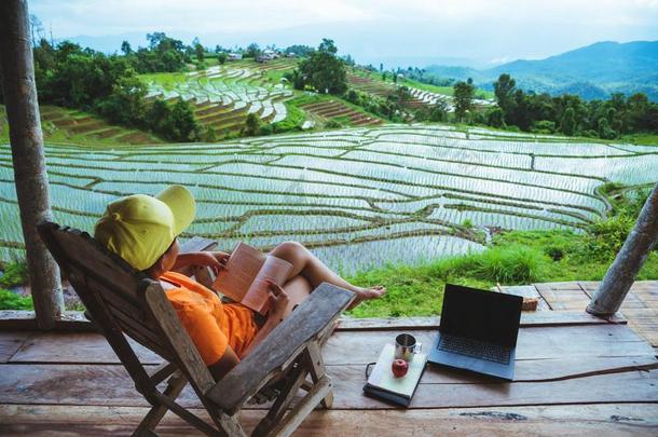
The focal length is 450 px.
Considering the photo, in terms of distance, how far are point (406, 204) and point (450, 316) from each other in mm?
4035

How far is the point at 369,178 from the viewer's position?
7.48 m

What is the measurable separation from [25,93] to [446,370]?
2.12 m

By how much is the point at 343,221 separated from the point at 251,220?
3.48 ft

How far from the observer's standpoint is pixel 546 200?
255 inches

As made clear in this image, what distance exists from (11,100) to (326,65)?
2738 cm

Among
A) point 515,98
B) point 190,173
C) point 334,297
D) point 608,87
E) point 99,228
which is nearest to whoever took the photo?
point 99,228

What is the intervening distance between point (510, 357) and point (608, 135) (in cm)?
1608

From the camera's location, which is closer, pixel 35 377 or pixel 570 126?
pixel 35 377

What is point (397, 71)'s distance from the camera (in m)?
52.9

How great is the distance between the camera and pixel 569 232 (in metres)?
4.87

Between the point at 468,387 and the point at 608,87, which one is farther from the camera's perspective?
the point at 608,87

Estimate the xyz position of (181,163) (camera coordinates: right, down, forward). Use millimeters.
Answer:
(-2844, -1063, 8648)

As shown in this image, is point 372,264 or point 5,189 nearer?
point 372,264

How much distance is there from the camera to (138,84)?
57.0 ft

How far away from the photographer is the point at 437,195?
6.52m

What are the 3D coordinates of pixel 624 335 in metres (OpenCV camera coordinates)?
(1.41, 0.56, 2.14)

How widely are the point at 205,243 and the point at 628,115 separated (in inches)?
701

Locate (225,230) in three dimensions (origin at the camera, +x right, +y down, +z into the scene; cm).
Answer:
(-111, 13, 483)

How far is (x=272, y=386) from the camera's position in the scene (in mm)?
1600

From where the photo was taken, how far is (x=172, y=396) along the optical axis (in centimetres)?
172

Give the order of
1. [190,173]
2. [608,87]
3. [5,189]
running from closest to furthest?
[5,189] < [190,173] < [608,87]

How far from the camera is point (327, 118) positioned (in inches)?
925
